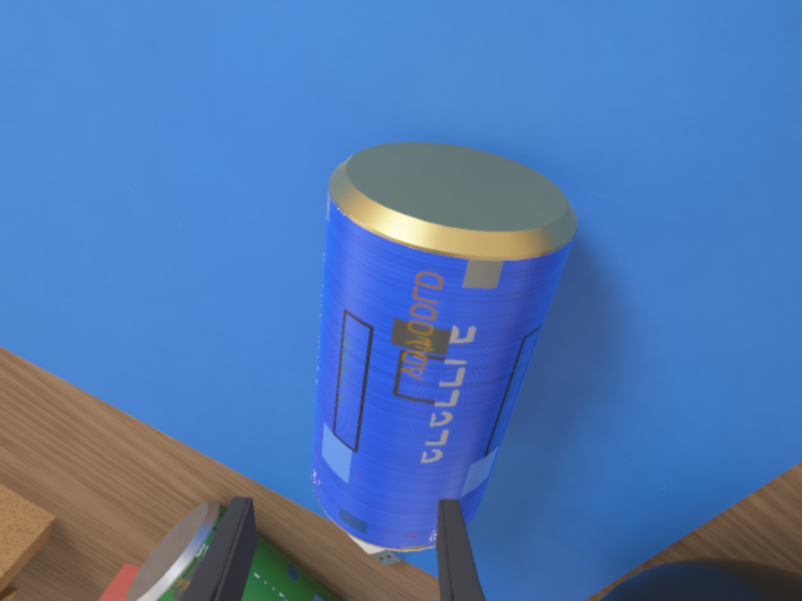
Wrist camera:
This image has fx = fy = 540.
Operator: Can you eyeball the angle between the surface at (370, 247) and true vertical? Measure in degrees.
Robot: 66
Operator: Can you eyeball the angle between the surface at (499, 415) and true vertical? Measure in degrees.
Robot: 33
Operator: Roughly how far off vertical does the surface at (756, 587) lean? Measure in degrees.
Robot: 23
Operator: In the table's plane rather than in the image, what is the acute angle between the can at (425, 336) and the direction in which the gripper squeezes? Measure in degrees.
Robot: 83
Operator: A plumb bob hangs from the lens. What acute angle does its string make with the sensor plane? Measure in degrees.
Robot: 55
